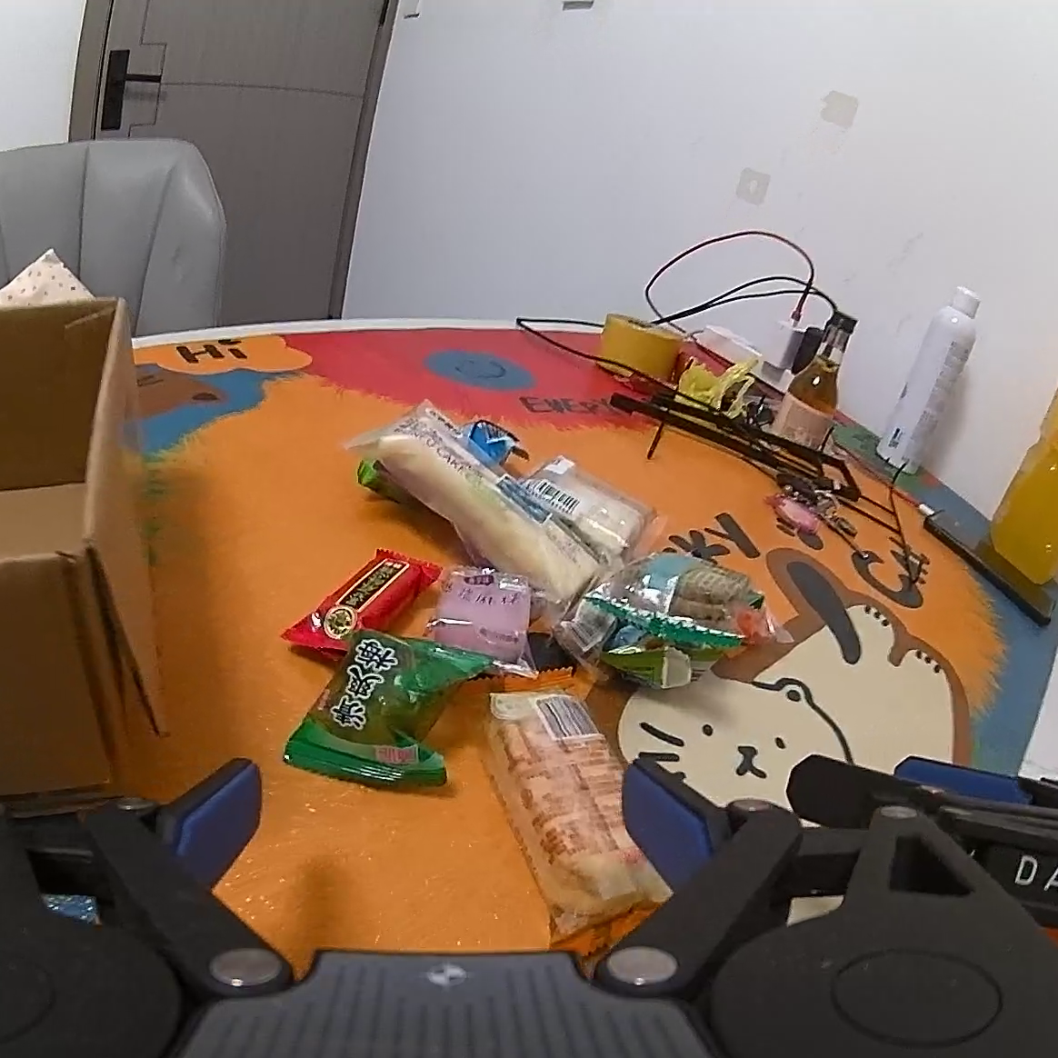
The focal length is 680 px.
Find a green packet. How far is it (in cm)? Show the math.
Position in the image: (367, 728)
Edge pixels: (367, 783), (407, 638)
Size in pixels = √((407 - 367)² + (783 - 638)²) = 150 px
True size ≈ 4.9 cm
Distance from the camera = focal length × true size / size in pixels = 680 × 4.9 / 150 = 22.2 cm
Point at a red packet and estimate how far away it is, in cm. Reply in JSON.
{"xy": [387, 584], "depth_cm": 27.0}
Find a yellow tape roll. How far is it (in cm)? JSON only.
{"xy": [644, 346], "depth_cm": 59.4}
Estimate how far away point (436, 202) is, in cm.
148.5
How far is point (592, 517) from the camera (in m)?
0.335
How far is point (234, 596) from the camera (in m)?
0.277
